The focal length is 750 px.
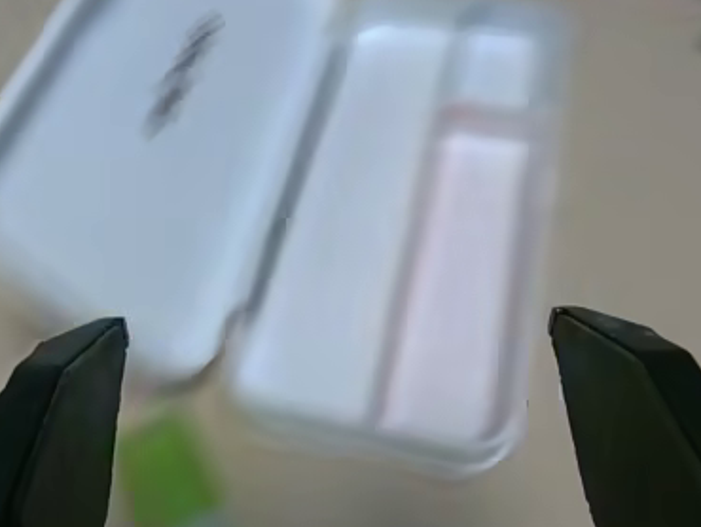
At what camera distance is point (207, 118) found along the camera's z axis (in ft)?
0.812

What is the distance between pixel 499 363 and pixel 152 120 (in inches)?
5.06

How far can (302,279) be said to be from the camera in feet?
0.815

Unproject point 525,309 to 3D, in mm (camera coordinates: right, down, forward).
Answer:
(55, 15, 243)

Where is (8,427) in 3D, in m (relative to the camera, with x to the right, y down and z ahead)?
(-0.040, 0.019, 0.084)

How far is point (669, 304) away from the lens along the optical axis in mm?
248

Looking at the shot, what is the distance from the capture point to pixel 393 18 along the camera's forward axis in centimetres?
33.0

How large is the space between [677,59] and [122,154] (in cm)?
22.9

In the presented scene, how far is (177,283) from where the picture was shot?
0.224m

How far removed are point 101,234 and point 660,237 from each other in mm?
183

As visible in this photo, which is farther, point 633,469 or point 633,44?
point 633,44

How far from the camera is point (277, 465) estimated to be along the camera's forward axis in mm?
212

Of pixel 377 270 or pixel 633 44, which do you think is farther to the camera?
pixel 633 44

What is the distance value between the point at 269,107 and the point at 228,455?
13.0 cm

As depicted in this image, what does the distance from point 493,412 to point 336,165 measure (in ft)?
0.358

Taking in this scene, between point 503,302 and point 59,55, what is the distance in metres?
0.150

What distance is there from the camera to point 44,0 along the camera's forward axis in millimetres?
338

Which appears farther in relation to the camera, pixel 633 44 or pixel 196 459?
pixel 633 44

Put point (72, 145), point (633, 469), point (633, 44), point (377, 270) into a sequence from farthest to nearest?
point (633, 44) → point (377, 270) → point (72, 145) → point (633, 469)

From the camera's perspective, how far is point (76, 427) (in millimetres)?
94

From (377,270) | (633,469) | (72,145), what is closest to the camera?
(633,469)

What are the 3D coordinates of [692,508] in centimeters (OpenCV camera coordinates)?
(3.7, 2.7, 8.2)

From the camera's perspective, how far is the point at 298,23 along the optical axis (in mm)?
300
